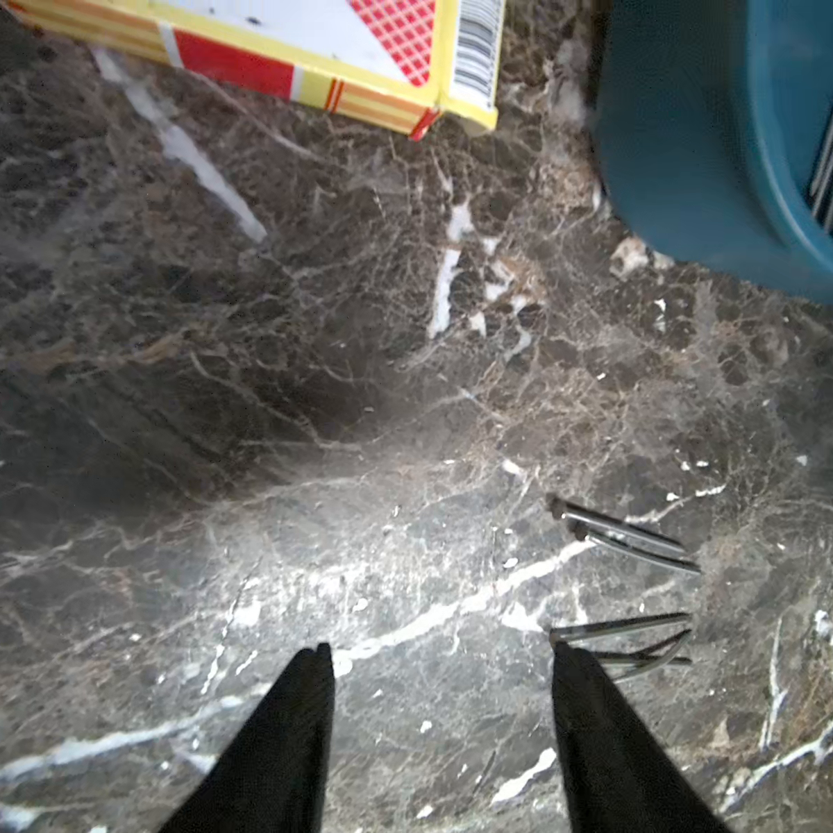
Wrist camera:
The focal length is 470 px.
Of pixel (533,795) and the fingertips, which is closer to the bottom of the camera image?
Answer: Pixel (533,795).
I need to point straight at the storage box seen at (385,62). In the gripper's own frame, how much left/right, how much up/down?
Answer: 1.4 cm to the left and 10.6 cm up.
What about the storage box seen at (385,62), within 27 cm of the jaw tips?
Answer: Yep.
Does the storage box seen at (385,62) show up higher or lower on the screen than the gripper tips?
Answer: Higher.
